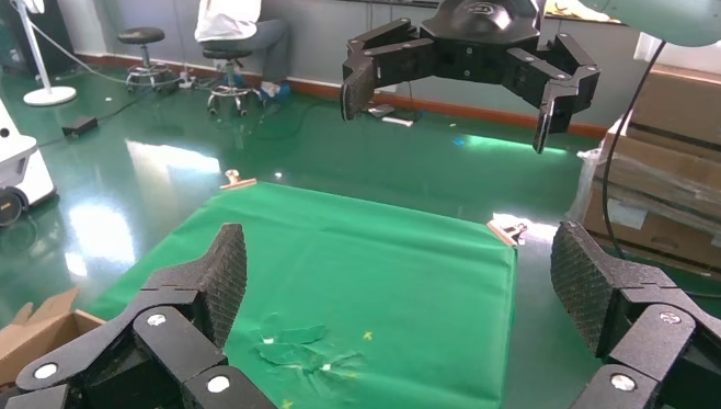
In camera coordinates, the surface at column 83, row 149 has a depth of 2.7 m.
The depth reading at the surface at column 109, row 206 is 2.2 m.
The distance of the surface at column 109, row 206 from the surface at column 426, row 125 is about 1.9 m.
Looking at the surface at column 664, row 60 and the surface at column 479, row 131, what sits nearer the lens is the surface at column 664, row 60.
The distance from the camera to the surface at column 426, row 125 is 3.0 m.
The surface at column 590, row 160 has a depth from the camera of 1.9 m.
